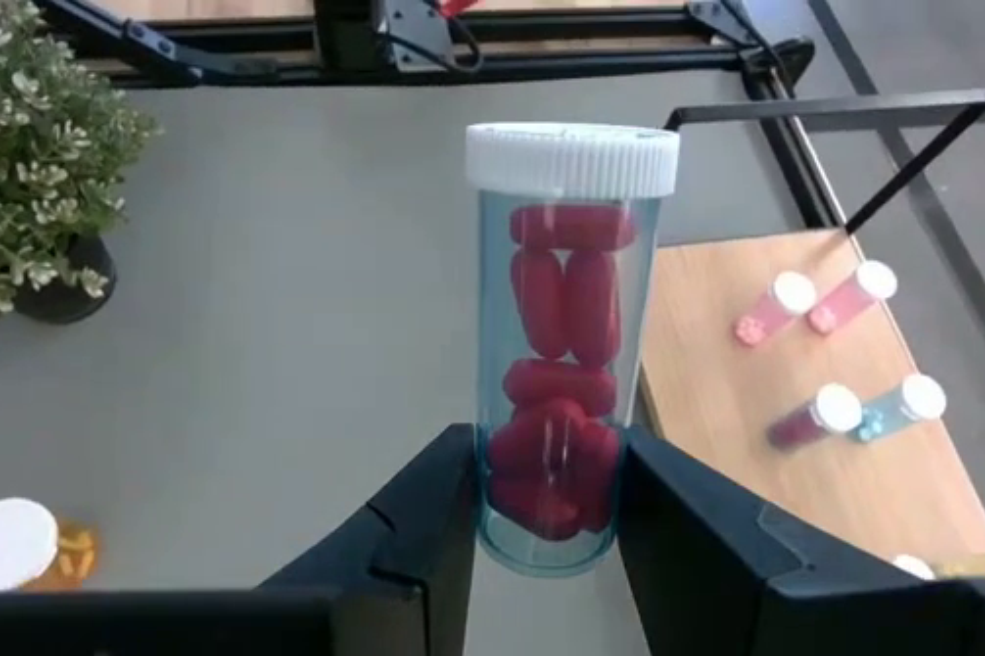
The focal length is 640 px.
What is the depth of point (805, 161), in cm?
55.3
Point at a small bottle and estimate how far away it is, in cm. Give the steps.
Position in the image: (868, 286)
Endpoints: (819, 331), (889, 269)
Span in the image = √((889 − 819)² + (331 − 269)²) = 94 px
Real span ≈ 6.2 cm
Distance from the camera = focal length × real span ÷ span in the image = 640 × 6.2 ÷ 94 = 42.2 cm
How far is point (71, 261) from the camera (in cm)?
38.2
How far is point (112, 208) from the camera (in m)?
0.344
